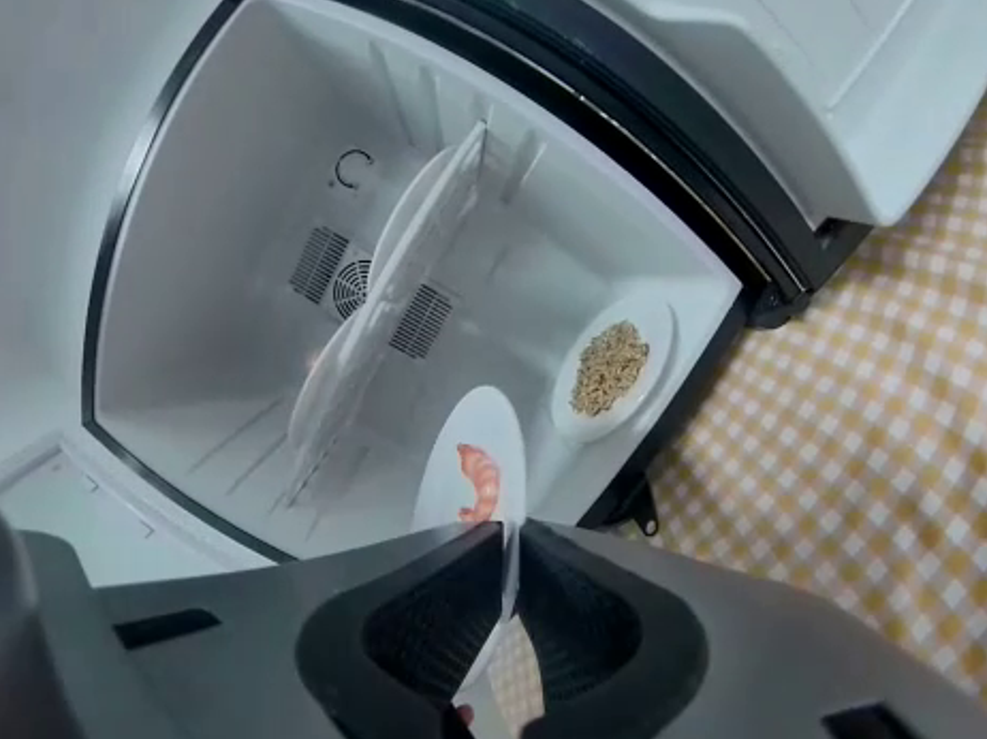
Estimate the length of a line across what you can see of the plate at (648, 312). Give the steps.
Actual size ≈ 15.4 cm
Edges: (560, 432), (664, 302)
Size in the image = sqrt((664 - 560)^2 + (432 - 302)^2) = 166 px
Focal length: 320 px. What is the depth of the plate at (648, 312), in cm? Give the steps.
Distance from the camera = focal length * actual size / size in the image = 320 * 15.4 / 166 = 29.7 cm
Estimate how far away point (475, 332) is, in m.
0.39
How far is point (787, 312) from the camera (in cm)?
19.2
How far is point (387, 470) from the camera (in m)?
0.38
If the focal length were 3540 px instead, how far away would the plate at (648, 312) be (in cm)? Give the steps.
Distance from the camera = focal length * actual size / size in the image = 3540 * 15.4 / 166 = 328.4 cm
